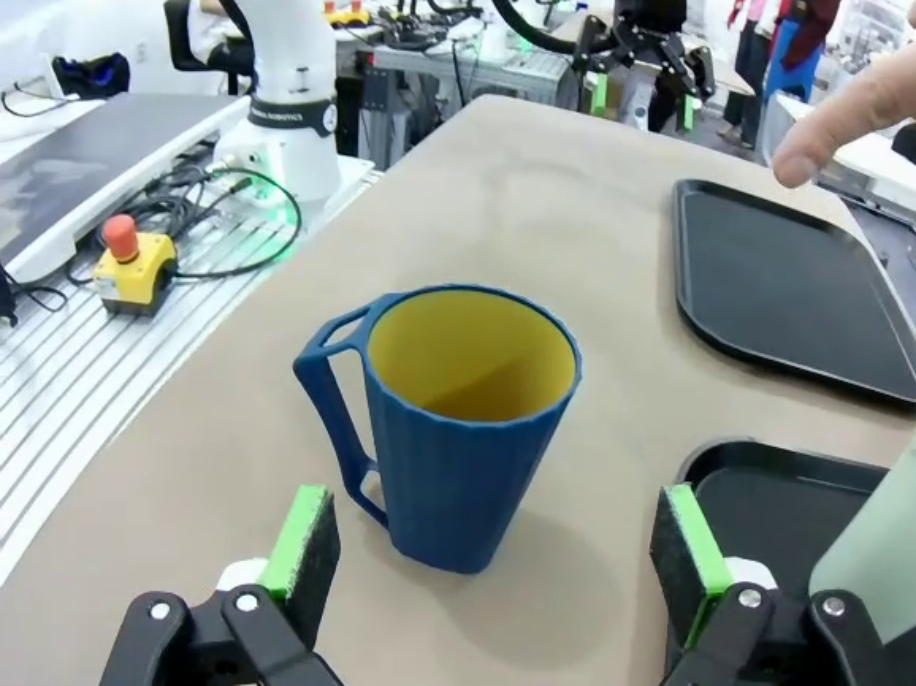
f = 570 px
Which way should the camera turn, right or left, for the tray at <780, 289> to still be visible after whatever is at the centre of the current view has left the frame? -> right
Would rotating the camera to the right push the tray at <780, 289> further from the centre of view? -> no
